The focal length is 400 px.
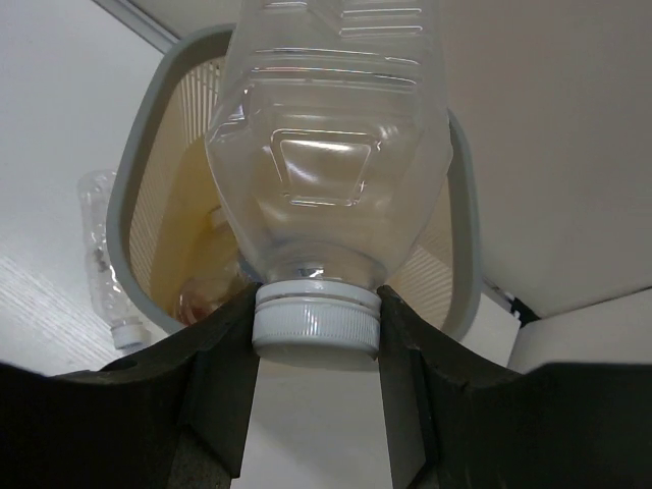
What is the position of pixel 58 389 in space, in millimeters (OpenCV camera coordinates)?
(-30, 16, 43)

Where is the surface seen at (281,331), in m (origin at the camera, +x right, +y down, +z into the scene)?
(-0.015, 0.026, 0.114)

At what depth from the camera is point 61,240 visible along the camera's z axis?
1.582 feet

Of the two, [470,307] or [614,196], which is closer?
[470,307]

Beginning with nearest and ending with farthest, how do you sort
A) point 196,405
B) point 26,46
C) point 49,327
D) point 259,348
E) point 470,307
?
point 196,405 → point 259,348 → point 470,307 → point 49,327 → point 26,46

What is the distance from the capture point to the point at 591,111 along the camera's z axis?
0.409 m

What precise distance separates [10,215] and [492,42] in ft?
1.916

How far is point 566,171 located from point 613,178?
4.8 centimetres

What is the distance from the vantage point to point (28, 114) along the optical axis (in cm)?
52.9

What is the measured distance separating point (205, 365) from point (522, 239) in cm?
59.0

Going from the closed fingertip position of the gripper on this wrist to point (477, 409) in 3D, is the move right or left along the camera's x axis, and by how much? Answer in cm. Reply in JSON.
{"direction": "right", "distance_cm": 2.3}

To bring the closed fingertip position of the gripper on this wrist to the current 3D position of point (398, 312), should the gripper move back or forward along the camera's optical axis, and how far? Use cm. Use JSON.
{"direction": "back", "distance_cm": 3.8}

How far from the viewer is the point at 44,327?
442 millimetres

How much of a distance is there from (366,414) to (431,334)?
0.472 meters

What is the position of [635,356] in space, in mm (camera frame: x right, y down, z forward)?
(354, 135, 467)

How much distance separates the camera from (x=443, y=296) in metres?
0.297

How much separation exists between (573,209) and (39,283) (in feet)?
2.138

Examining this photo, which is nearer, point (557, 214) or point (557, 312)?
point (557, 214)

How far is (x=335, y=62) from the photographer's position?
16.2 centimetres

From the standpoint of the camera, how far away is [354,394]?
1.727ft

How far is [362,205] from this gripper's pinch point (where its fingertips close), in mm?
38

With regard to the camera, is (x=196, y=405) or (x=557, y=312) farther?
(x=557, y=312)

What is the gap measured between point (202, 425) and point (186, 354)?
0.047 feet

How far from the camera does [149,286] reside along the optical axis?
0.802 feet

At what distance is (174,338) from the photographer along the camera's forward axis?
0.092 m

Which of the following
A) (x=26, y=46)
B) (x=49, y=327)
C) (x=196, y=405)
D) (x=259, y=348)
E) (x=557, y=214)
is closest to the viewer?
(x=196, y=405)

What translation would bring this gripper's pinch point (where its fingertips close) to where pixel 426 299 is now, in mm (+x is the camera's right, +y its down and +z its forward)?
(76, 25, 159)
